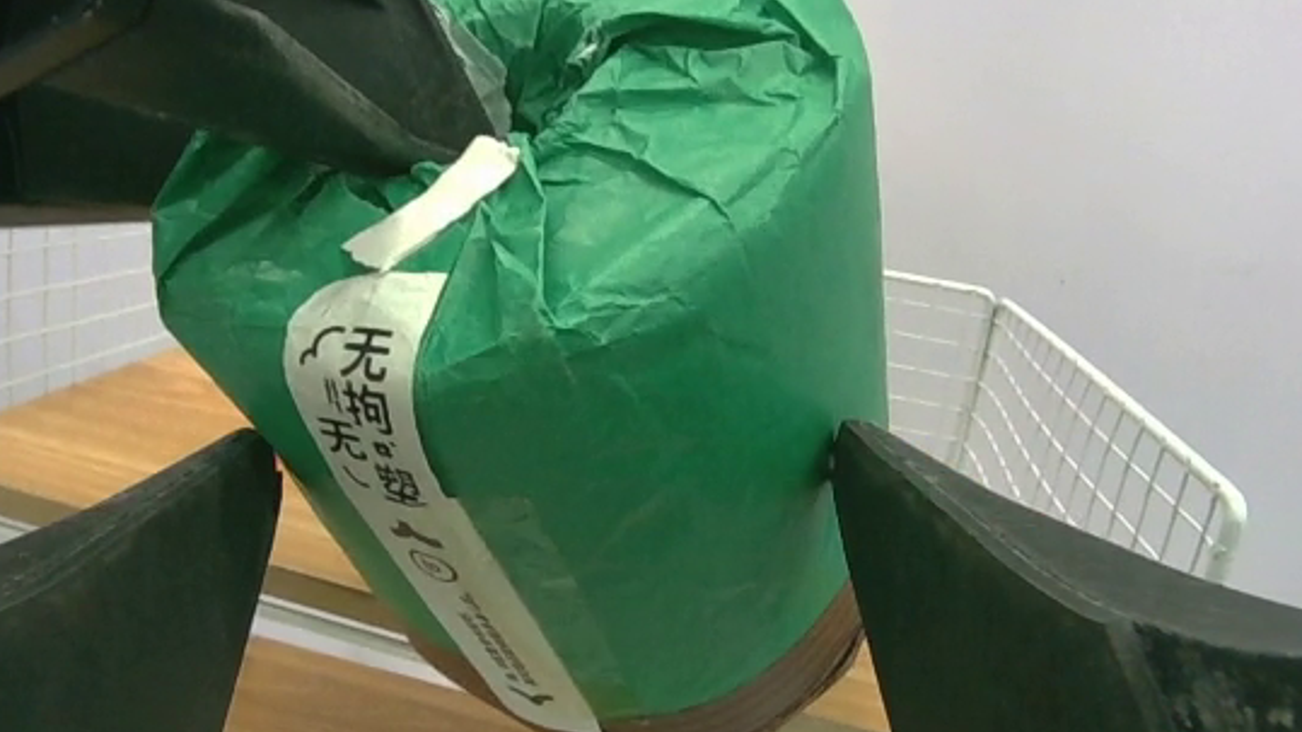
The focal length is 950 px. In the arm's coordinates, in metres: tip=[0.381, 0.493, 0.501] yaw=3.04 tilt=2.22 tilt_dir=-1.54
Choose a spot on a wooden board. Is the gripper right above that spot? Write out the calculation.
Wooden board: pixel (59, 452)
Spot straight below the gripper: (549, 449)
Offset right in the image ~ -0.126 m
Offset up in the image ~ 0.097 m
Image right, in the arm's axes = (cos(yaw), sin(yaw)) = (cos(3.04), sin(3.04)) = (-0.995, 0.101)
Image up, in the arm's axes = (-sin(yaw), cos(yaw)) = (-0.101, -0.995)
Move = offset right * image right + offset up * image up = -0.126 * (-0.995, 0.101) + 0.097 * (-0.101, -0.995) = (0.116, -0.109) m
Target = tip + move = (0.381, 0.493) + (0.116, -0.109) = (0.497, 0.384) m
Length of the move = sqrt(0.116**2 + (-0.109)**2) = 0.159 m
Lined up (within 0.02 m)? 0.159 >= 0.02, so no
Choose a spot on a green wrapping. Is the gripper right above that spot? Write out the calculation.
Green wrapping: pixel (655, 337)
Spot straight below the gripper: (549, 449)
Offset right in the image ~ 0.008 m
Offset up in the image ~ -0.042 m (measured parallel to the ground, though from here the point appears above the landing spot)
Image right, in the arm's axes = (cos(yaw), sin(yaw)) = (cos(3.04), sin(3.04)) = (-0.995, 0.101)
Image up, in the arm's axes = (-sin(yaw), cos(yaw)) = (-0.101, -0.995)
Move = offset right * image right + offset up * image up = 0.008 * (-0.995, 0.101) + (-0.042) * (-0.101, -0.995) = (-0.004, 0.043) m
Target = tip + move = (0.381, 0.493) + (-0.004, 0.043) = (0.377, 0.536) m
Length of the move = sqrt((-0.004)**2 + 0.043**2) = 0.043 m
Lined up (within 0.02 m)? 0.043 >= 0.02, so no
